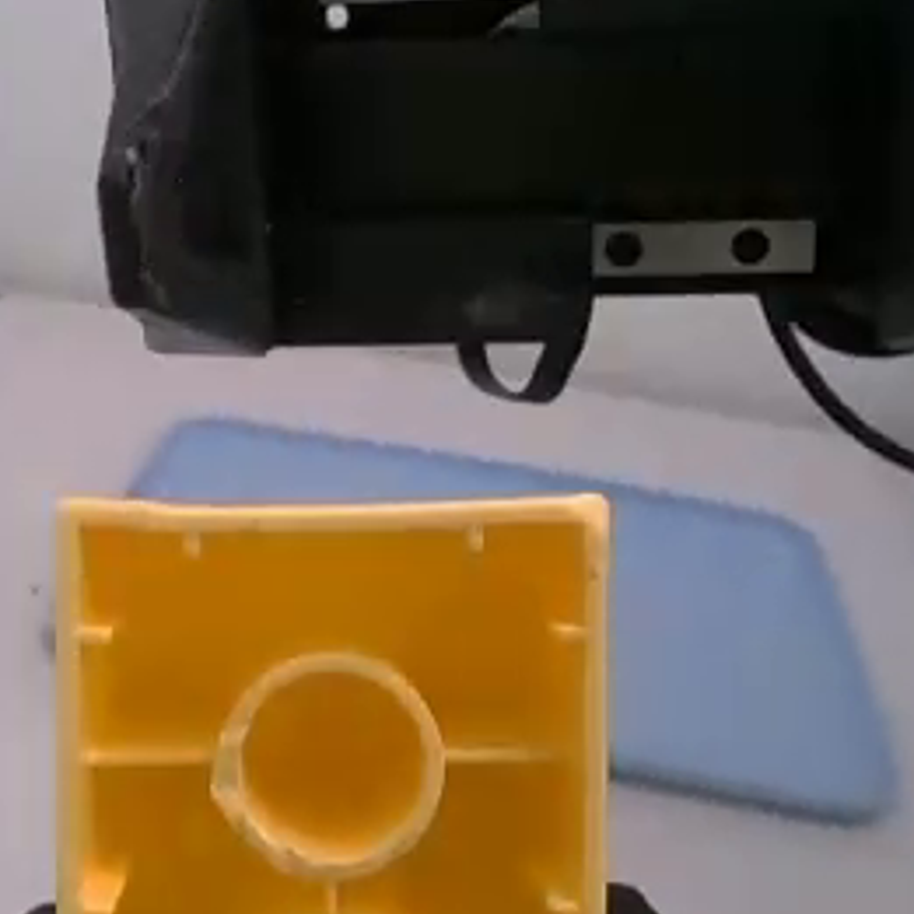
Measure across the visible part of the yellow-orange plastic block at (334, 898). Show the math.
Real size ≈ 3.2 cm
Opposite edges: (57, 898), (604, 898)
Size in pixels = 604 - 57 = 547 px
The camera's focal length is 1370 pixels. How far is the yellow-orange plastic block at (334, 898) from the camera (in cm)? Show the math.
Distance = focal length * real size / size in pixels = 1370 * 3.2 / 547 = 8.0 cm
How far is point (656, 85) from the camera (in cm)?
20.7
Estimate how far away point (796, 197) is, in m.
0.210
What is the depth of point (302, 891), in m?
0.082
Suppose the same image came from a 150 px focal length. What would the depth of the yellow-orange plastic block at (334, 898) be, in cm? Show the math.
Distance = focal length * real size / size in pixels = 150 * 3.2 / 547 = 0.9 cm
